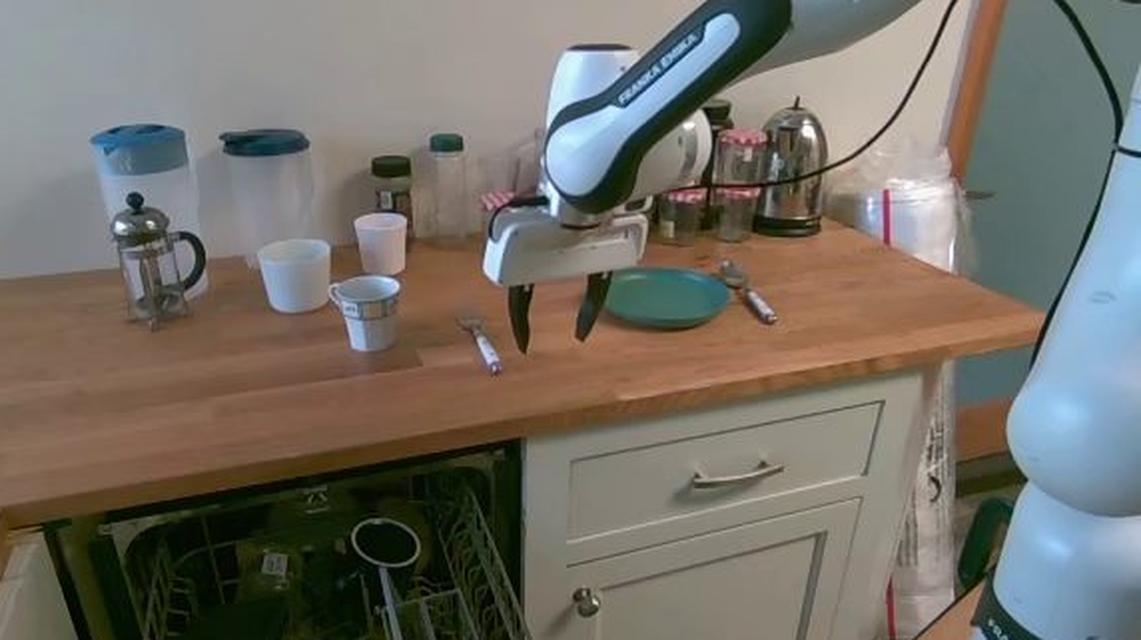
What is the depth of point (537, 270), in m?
0.873
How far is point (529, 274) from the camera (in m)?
0.871
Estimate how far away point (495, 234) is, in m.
0.842
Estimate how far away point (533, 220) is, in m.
0.844
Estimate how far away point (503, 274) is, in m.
0.854
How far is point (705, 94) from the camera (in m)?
0.618
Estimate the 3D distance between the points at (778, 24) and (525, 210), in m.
0.338
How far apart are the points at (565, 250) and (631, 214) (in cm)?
8.3
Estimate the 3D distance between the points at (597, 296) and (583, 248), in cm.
7.9
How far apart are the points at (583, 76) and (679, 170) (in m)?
0.133
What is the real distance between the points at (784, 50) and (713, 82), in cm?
5.6
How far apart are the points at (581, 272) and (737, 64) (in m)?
0.350
